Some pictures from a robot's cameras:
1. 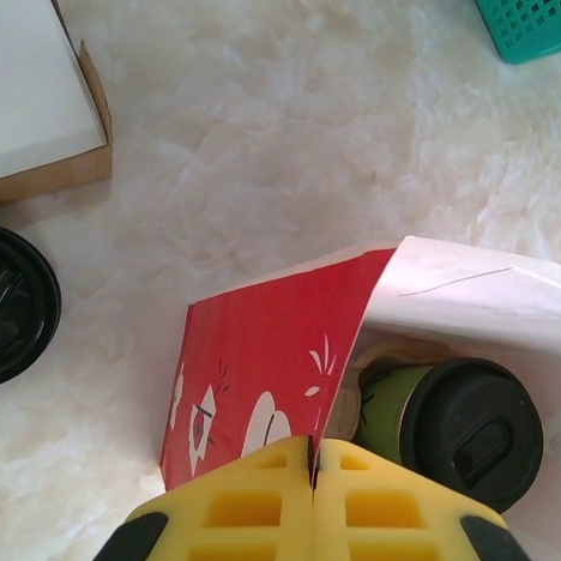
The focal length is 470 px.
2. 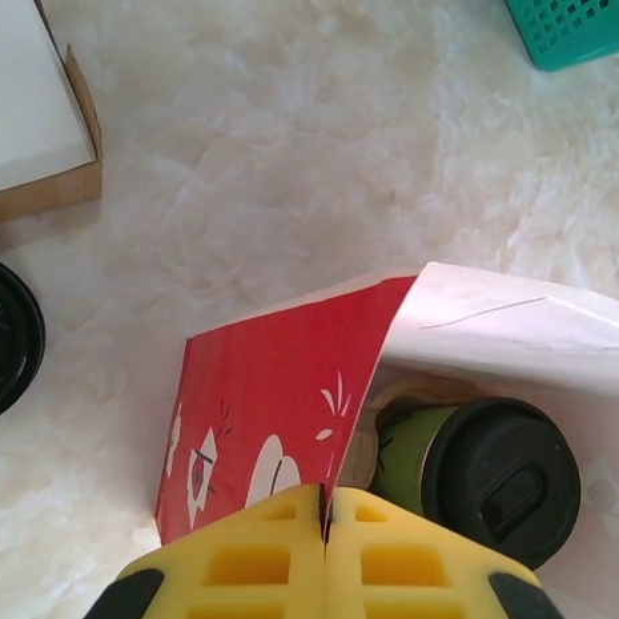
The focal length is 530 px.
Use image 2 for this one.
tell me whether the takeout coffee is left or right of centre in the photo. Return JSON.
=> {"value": "right"}
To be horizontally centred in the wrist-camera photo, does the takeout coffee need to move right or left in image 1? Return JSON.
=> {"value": "left"}
